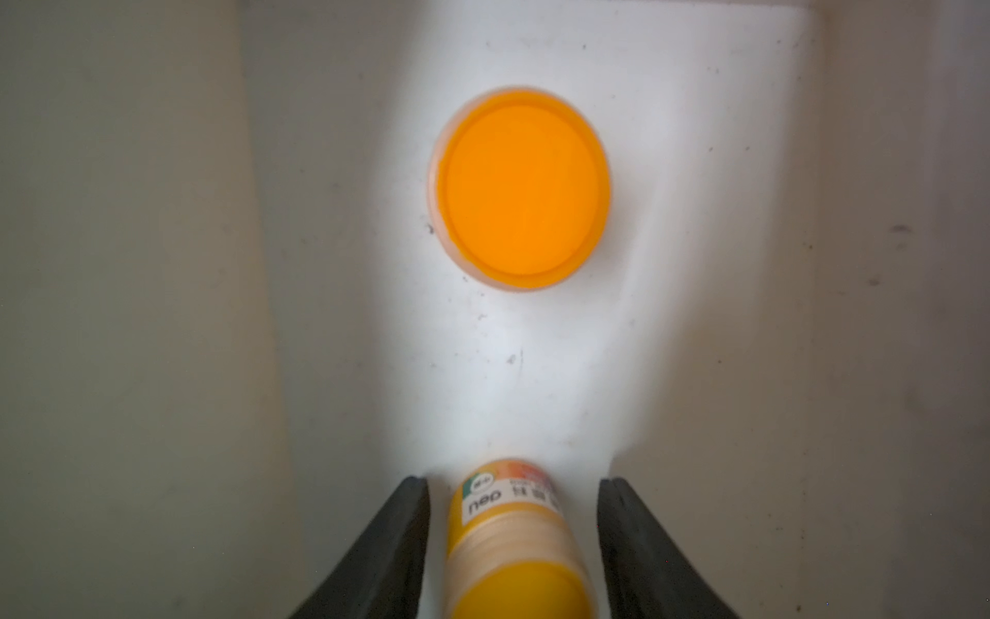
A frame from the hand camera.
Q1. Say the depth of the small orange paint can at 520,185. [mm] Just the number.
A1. 65

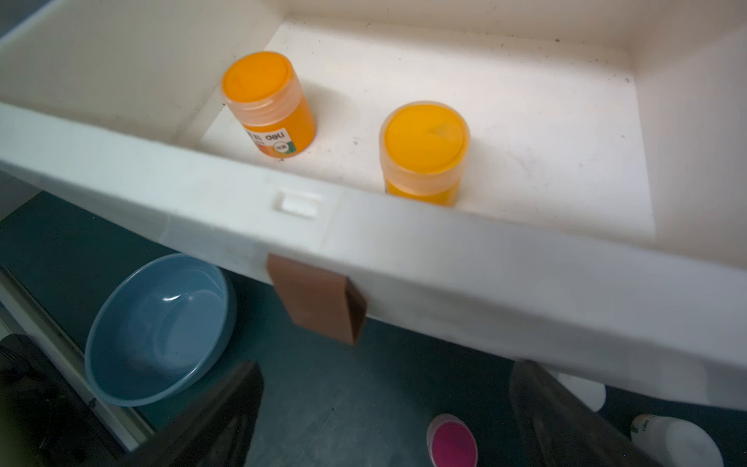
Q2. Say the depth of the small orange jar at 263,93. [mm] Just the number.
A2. 128

